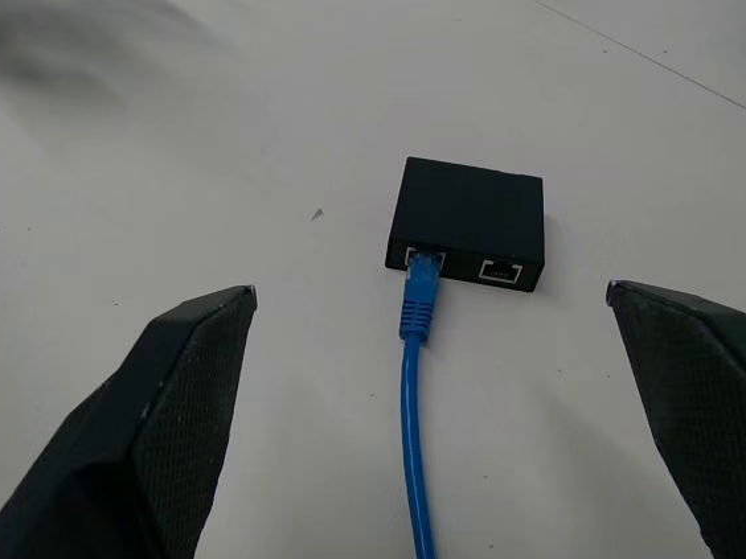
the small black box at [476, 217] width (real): 5.4 cm
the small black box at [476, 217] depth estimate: 19.2 cm
